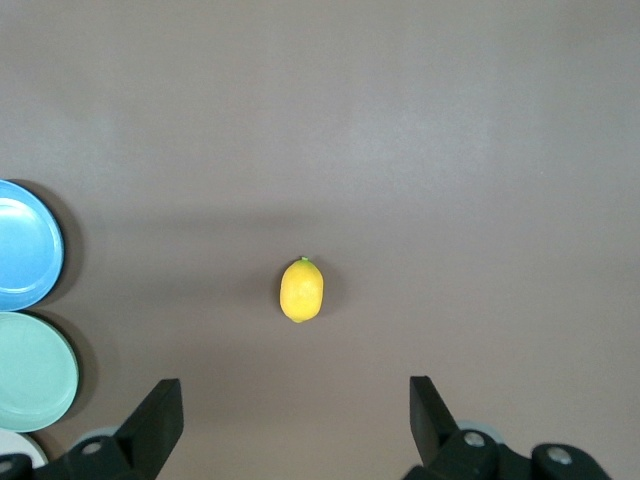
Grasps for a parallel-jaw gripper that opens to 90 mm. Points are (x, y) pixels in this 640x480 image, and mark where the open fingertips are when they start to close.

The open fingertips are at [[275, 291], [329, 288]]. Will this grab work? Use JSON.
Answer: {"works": true}

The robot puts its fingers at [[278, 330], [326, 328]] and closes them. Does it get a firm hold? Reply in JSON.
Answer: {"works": false, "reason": "misses"}

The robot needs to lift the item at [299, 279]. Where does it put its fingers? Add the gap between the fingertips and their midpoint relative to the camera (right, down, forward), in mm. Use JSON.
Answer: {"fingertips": [[274, 288], [329, 291]], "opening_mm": 80, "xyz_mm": [-30, 70, 559]}

